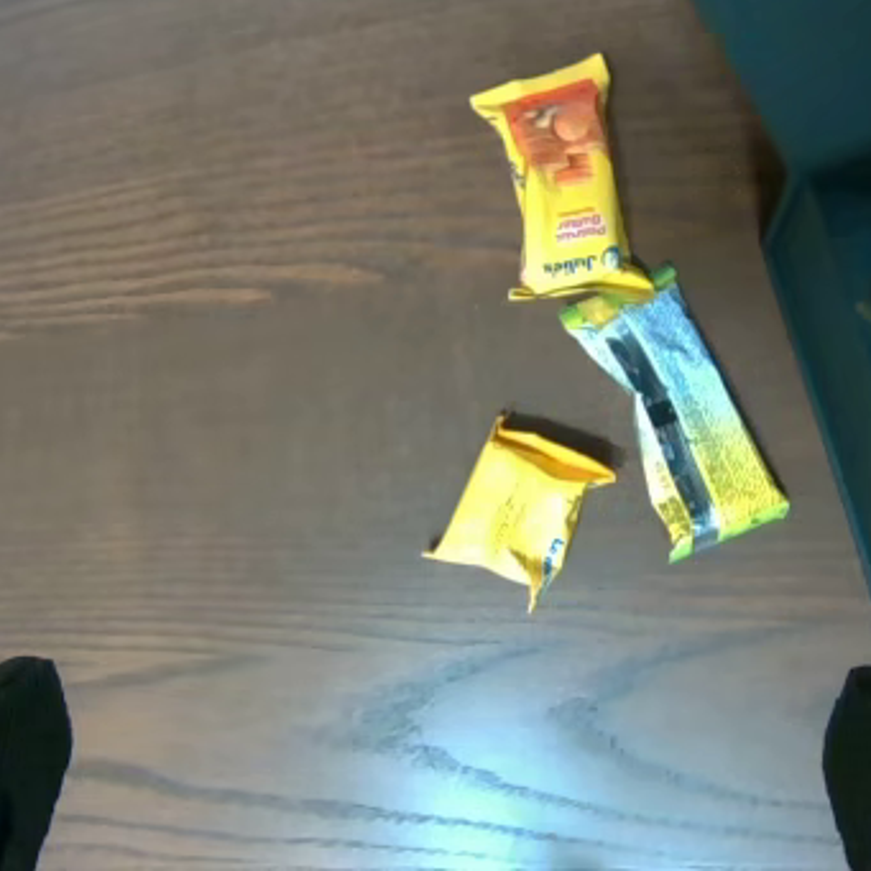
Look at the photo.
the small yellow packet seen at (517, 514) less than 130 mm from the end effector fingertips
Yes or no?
no
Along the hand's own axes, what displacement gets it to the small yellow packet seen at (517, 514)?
right: 33 mm, then down: 127 mm, then forward: 234 mm
